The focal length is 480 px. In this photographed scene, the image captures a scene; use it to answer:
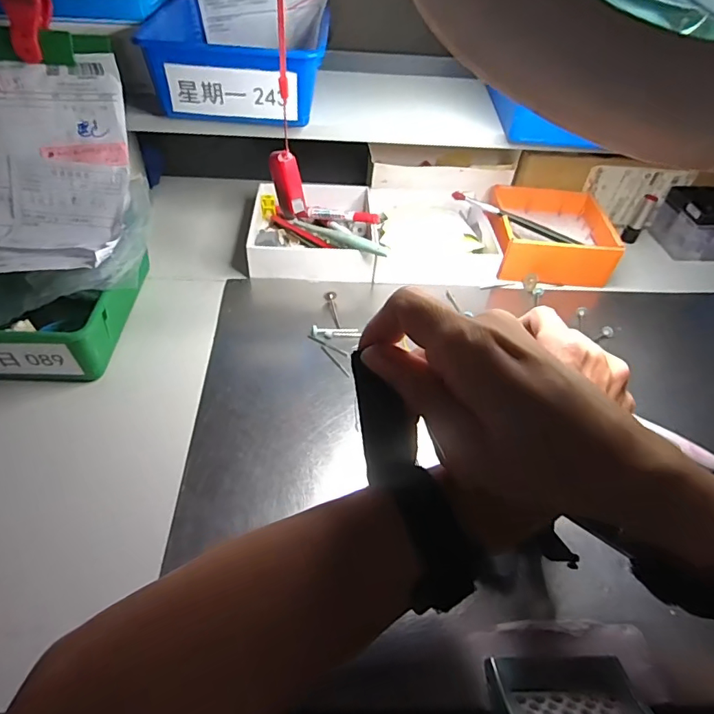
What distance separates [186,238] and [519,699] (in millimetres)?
525

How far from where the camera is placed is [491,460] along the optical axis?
0.182 m

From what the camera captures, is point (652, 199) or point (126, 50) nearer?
point (126, 50)

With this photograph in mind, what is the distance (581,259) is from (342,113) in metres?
0.296

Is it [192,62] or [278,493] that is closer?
[278,493]

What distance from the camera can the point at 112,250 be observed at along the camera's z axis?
407 millimetres

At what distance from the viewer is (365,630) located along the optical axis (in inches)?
7.28

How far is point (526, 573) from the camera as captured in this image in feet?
1.048

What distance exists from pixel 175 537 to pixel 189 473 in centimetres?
4.8

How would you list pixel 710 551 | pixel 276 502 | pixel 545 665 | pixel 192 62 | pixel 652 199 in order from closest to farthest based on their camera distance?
pixel 710 551
pixel 545 665
pixel 276 502
pixel 192 62
pixel 652 199

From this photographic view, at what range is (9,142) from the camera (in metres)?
0.414

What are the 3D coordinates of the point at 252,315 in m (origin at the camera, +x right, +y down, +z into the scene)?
(-0.104, -0.041, 0.472)

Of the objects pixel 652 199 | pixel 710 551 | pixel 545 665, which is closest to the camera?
pixel 710 551

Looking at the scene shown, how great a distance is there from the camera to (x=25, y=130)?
41.1 cm

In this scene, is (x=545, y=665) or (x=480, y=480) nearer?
(x=480, y=480)

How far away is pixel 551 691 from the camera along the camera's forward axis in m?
0.266

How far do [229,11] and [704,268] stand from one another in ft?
1.999

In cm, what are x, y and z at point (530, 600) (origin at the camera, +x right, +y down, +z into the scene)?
(11.1, 15.6, 31.2)

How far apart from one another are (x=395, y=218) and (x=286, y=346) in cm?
23.4

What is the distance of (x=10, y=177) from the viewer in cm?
42.2

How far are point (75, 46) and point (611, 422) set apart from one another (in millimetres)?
483

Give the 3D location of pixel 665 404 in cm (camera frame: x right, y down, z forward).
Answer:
(32.2, 4.9, 51.2)

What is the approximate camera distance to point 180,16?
18.98 inches
